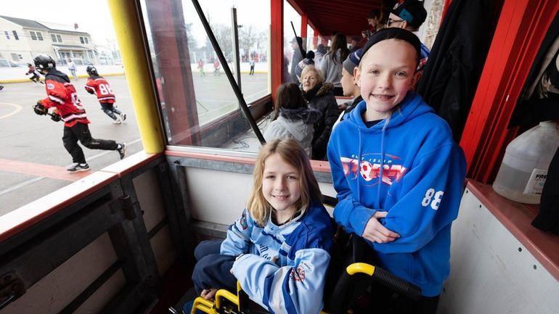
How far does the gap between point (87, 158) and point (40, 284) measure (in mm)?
2707

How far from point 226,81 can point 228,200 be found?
1.06m

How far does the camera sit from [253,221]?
44.4 inches

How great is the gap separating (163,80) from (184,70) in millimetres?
222

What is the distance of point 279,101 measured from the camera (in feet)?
5.73

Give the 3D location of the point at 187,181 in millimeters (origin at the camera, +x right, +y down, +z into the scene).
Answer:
(-642, 172, 1747)

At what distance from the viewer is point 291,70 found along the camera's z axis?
516 centimetres

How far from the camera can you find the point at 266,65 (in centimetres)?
475

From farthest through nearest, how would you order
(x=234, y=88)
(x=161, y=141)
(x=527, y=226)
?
(x=161, y=141) > (x=234, y=88) > (x=527, y=226)

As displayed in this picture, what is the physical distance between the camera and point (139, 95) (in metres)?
1.46

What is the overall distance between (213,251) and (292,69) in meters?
4.45

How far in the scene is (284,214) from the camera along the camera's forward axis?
3.45ft

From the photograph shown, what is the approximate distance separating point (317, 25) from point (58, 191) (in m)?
11.7

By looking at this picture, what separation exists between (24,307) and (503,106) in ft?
6.77

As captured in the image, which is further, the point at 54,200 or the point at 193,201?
the point at 193,201

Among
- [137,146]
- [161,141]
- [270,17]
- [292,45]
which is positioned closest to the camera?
[161,141]

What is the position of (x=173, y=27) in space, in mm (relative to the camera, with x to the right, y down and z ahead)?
(-665, -812, 1563)

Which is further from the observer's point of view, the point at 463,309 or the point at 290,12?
the point at 290,12

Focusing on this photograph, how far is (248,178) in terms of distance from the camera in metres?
1.59

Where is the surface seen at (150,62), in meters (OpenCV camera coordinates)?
(-0.75, -0.55, 1.45)

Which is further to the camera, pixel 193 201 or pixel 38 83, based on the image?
pixel 38 83

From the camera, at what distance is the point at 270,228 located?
3.50 feet

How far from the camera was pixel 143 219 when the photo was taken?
1508mm
